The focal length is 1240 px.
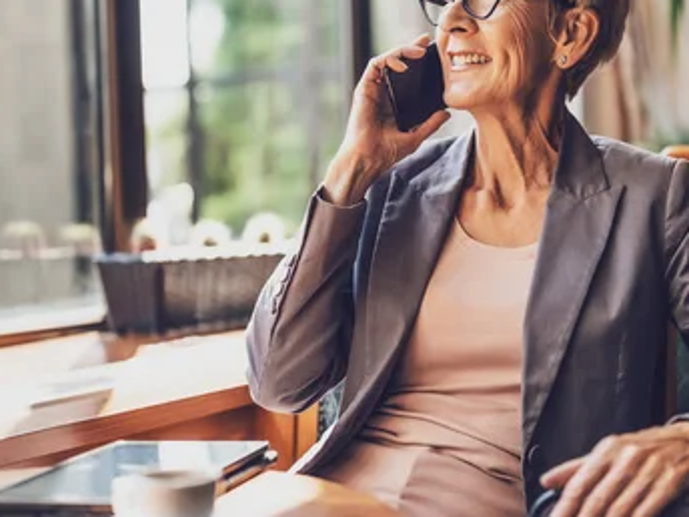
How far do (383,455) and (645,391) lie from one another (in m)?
0.37

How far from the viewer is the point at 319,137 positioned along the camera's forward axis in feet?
14.5

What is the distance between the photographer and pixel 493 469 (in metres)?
1.65

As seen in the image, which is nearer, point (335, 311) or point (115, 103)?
point (335, 311)

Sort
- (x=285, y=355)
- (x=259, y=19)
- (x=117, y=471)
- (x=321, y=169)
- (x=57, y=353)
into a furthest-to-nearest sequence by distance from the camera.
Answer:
1. (x=259, y=19)
2. (x=321, y=169)
3. (x=57, y=353)
4. (x=285, y=355)
5. (x=117, y=471)

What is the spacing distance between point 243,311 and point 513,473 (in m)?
1.16

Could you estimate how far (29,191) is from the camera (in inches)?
224

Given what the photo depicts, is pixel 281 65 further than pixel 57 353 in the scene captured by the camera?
Yes

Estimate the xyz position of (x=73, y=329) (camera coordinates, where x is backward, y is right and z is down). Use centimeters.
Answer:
(-266, -58, 15)

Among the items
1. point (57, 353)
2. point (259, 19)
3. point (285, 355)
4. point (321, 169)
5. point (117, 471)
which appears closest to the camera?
point (117, 471)

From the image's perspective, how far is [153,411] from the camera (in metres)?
1.89

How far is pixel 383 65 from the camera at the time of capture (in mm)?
1793

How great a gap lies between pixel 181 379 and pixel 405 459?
1.85 ft

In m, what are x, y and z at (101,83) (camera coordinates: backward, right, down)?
(-2.70, -0.53, -0.38)

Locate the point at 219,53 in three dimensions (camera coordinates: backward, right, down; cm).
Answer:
(-539, -54, -89)

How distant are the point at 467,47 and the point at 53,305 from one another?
1.55 m

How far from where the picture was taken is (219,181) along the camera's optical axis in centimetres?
448

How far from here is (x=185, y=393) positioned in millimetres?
1987

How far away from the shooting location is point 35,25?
739 centimetres

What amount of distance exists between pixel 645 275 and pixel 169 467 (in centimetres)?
71

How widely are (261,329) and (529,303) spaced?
38 cm

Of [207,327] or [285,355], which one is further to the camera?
[207,327]

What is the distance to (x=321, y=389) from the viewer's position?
1770 millimetres
